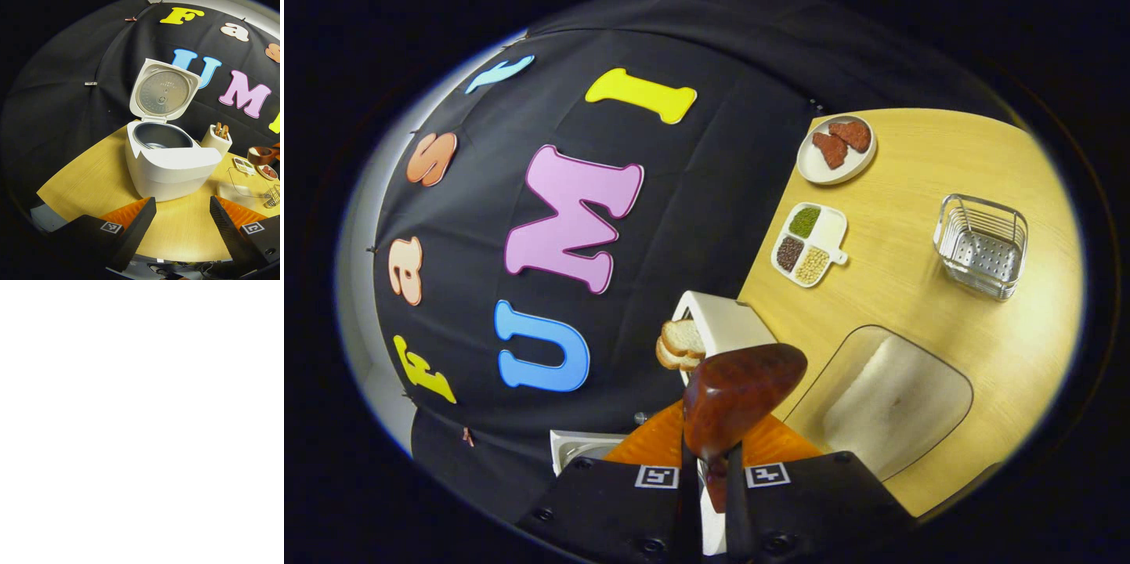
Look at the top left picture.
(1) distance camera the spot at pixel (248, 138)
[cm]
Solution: 64
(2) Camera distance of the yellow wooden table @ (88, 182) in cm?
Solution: 34
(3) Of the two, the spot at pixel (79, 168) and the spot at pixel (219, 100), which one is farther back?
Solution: spot at pixel (219, 100)
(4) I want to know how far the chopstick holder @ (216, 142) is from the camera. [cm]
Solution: 47
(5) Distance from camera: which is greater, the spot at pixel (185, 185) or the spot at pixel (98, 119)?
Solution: spot at pixel (98, 119)
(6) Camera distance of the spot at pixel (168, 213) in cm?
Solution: 29
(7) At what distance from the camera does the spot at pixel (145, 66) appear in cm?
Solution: 32
